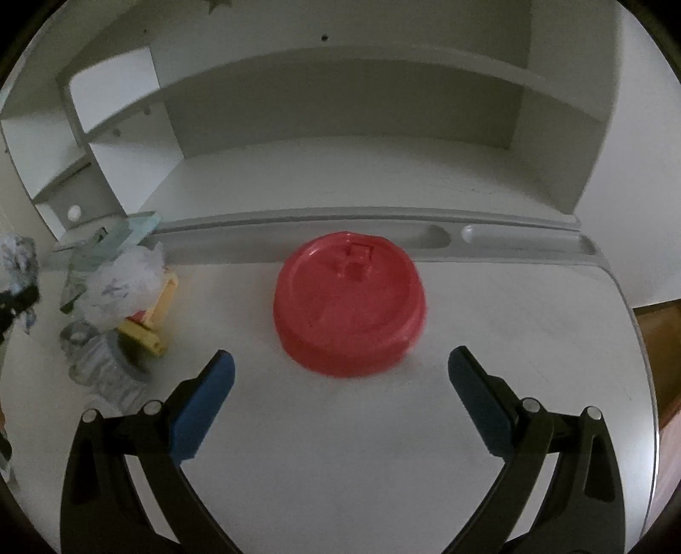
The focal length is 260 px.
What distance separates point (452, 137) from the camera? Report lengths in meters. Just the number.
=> 0.271
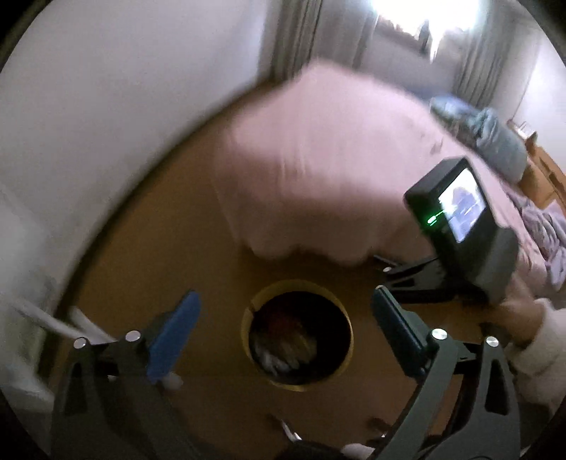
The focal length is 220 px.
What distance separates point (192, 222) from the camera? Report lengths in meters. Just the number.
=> 0.806
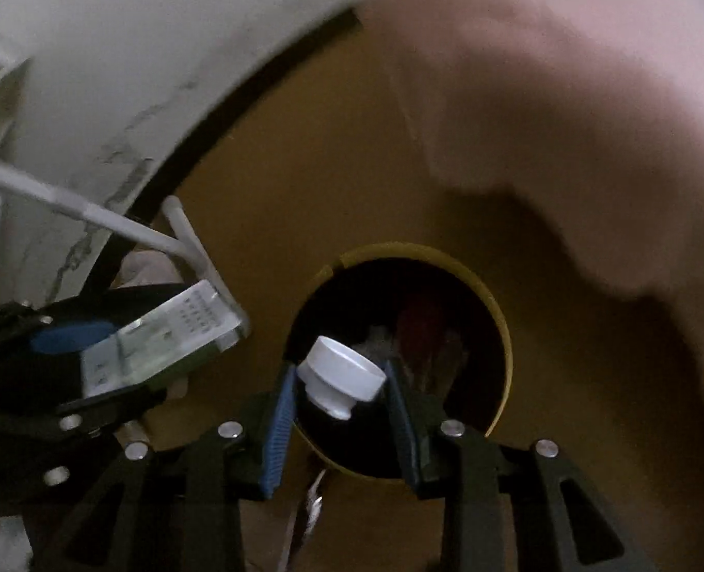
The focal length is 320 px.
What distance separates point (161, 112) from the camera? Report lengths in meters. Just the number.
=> 0.631
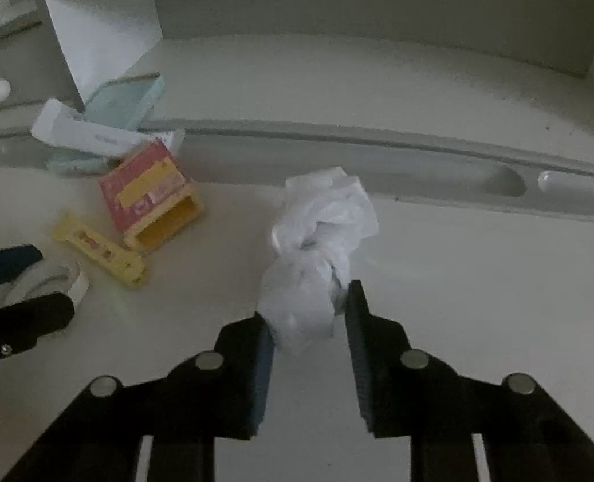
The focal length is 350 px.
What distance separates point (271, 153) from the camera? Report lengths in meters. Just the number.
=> 0.197
